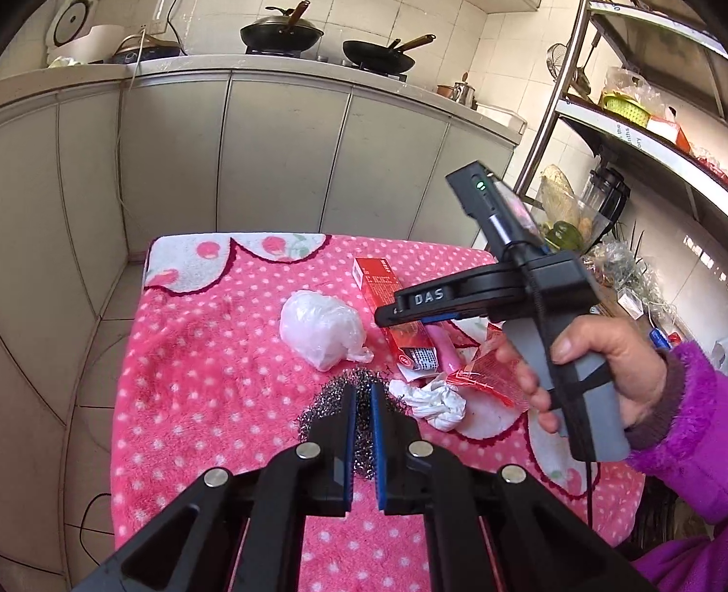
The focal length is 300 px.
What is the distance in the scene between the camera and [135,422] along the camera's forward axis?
5.71 inches

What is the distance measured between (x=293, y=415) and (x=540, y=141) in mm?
818

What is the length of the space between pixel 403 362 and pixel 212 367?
16.0 centimetres

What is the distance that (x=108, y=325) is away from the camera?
68.8 centimetres

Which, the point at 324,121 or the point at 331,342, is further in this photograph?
the point at 324,121

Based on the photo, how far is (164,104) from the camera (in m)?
0.631

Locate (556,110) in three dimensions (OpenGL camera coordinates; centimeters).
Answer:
(48.8, 48.9, -53.7)

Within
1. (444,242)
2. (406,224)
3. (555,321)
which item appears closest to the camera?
(555,321)

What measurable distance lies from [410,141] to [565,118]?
0.574 metres

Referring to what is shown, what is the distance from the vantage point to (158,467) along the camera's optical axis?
131 millimetres

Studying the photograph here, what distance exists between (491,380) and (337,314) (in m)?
0.148

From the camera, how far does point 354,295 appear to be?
329 millimetres

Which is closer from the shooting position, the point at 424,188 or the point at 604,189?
the point at 604,189

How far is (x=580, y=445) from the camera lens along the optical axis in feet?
0.430

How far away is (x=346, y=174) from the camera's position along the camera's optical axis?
40.17 inches

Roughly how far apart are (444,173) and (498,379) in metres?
1.068

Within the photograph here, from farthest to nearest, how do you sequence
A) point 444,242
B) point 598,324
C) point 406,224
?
point 444,242 → point 406,224 → point 598,324

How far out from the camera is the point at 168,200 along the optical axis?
2.774ft

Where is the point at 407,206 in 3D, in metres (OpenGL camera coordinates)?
(0.178, 0.369, -1.180)

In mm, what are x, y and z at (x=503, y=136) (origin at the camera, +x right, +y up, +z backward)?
(593, 694, -1052)

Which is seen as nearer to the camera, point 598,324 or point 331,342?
point 598,324

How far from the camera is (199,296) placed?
0.263 metres

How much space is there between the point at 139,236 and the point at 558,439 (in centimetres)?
128.0
